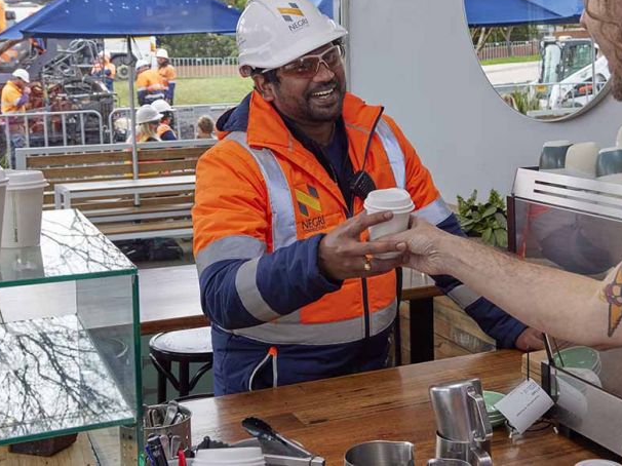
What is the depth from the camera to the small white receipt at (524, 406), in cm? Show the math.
Edge pixels: (506, 422), (544, 390)
True span across the view ≈ 9.8 cm
Span in the image = √((544 − 506)² + (422 − 390)²) = 50 px
Focal length ≈ 970 px
Depth = focal length × true span ÷ span in the image = 970 × 9.8 ÷ 50 = 190.1 cm
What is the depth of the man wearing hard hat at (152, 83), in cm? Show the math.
Edge pixels: (149, 62), (149, 103)
True span across the view ≈ 22.5 cm
Span in the image = 103 − 62 = 41 px
Depth = focal length × true span ÷ span in the image = 970 × 22.5 ÷ 41 = 532.3 cm
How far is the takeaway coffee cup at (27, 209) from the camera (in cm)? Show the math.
Edge pixels: (27, 170), (20, 249)
True span across the view ≈ 13.6 cm
Span in the image = √((27 − 20)² + (249 − 170)²) = 79 px
Depth = focal length × true span ÷ span in the image = 970 × 13.6 ÷ 79 = 167.0 cm
